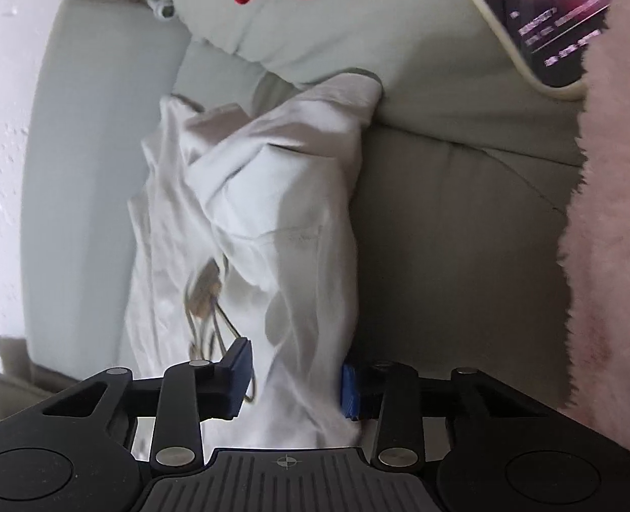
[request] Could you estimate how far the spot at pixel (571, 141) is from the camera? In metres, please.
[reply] I'd estimate 0.110 metres.
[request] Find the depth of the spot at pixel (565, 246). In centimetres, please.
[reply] Roughly 11.2 centimetres from the viewpoint.
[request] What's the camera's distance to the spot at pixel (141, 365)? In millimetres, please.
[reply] About 522 millimetres.
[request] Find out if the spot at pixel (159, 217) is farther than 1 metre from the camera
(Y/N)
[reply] N
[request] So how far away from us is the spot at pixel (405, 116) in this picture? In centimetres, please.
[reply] 17.3 centimetres or so.
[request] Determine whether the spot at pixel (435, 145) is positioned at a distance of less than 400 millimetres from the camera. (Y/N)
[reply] Y
